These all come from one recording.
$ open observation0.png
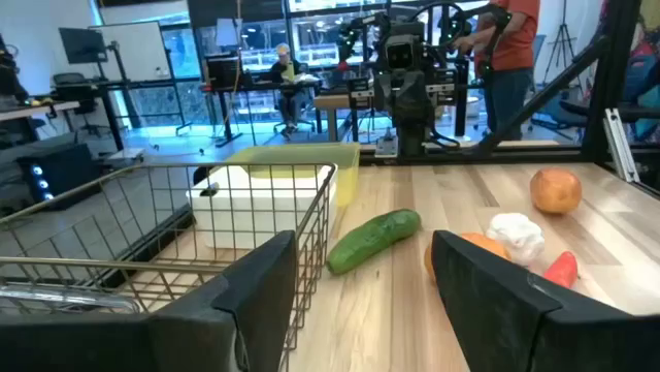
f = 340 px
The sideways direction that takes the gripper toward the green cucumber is right.
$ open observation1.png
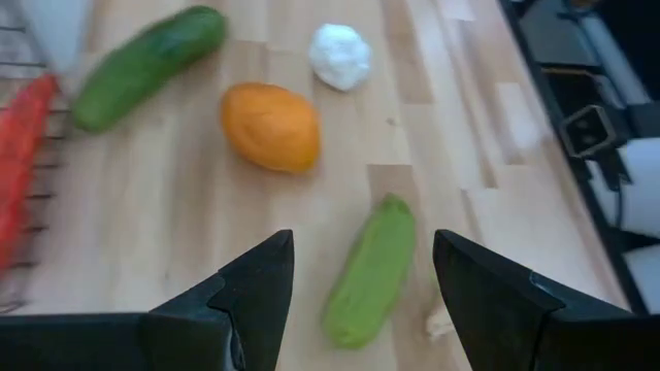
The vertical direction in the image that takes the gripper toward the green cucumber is up.
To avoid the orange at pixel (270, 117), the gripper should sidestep right.
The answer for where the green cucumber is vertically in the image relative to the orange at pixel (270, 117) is up.
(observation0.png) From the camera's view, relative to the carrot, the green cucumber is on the left.
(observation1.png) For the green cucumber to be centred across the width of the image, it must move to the right.
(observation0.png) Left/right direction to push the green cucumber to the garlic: right.
